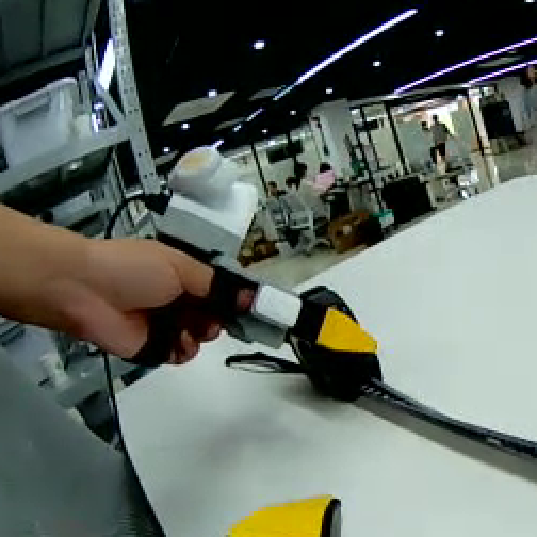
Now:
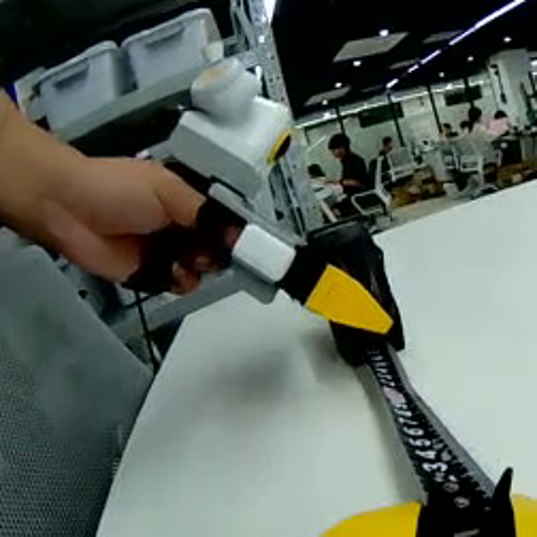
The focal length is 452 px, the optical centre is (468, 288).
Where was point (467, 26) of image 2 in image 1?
[291, 80]
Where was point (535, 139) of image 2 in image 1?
[362, 189]
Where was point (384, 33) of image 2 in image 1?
[213, 93]
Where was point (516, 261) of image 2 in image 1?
[429, 304]
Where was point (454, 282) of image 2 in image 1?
[385, 328]
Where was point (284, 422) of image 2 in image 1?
[318, 452]
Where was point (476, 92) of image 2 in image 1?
[298, 146]
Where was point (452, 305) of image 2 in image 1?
[399, 345]
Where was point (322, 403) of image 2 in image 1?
[342, 431]
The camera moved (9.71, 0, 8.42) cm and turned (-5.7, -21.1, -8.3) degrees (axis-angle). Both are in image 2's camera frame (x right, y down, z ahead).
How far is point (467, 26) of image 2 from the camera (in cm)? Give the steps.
Same point in image 1: (291, 80)
Lens distortion: too large to triangulate
Estimated depth ≈ 506.9 cm
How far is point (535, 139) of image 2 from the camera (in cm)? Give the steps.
Same point in image 1: (362, 189)
Lens distortion: too large to triangulate
Estimated depth ≈ 502.1 cm
